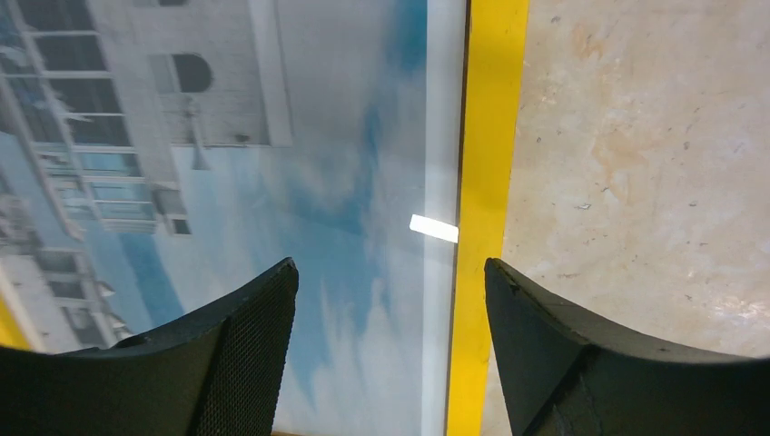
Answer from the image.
Q1. Is my end effector aligned on the yellow strip at (482, 209) inside 3 cm? (Y/N)
A1. N

Q2. would 9 cm of forward travel leave the gripper short of the yellow strip at (482, 209)
(Y/N)
A2. N

